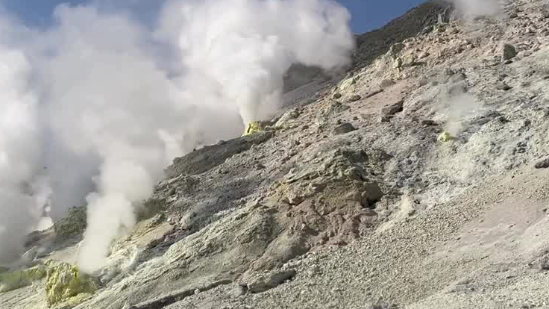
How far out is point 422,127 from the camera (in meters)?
26.2

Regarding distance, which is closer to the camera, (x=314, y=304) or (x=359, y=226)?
(x=314, y=304)

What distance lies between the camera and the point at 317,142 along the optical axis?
96.9 ft

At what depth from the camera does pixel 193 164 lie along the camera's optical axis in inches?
1397

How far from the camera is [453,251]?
16.3m

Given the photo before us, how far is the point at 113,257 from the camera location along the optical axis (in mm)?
24965

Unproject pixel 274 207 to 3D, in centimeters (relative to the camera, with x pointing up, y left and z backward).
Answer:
(-168, 3, -2221)

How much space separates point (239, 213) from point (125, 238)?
6896mm

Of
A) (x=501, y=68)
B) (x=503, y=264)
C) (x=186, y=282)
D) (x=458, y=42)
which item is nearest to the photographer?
(x=503, y=264)

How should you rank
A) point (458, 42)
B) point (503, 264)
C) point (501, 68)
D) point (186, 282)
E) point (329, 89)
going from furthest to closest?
1. point (329, 89)
2. point (458, 42)
3. point (501, 68)
4. point (186, 282)
5. point (503, 264)

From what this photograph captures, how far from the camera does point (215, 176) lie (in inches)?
1230

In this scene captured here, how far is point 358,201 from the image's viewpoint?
70.2 feet

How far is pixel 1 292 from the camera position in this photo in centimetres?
2769

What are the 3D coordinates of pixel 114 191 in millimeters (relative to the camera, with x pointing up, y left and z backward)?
(-1728, 7469, -32195)

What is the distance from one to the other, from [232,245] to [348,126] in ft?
37.2

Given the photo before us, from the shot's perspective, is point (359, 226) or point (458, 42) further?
point (458, 42)

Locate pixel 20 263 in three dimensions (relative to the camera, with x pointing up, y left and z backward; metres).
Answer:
(-4.98, 11.63, -31.39)

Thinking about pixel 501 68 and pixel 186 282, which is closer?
pixel 186 282

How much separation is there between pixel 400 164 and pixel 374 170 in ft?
2.87

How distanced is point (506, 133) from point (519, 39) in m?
15.1

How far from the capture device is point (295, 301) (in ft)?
50.6

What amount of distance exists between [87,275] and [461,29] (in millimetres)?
29117

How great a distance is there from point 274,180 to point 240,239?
21.9ft
